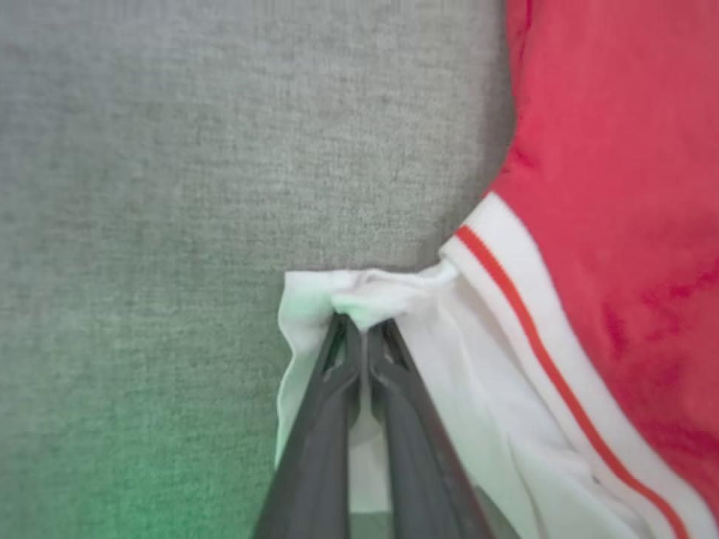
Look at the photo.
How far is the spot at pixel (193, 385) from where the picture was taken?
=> 83 mm
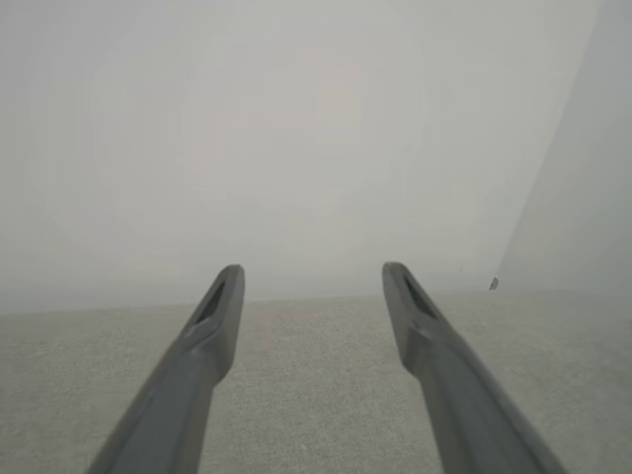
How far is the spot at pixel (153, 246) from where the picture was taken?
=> 472 mm
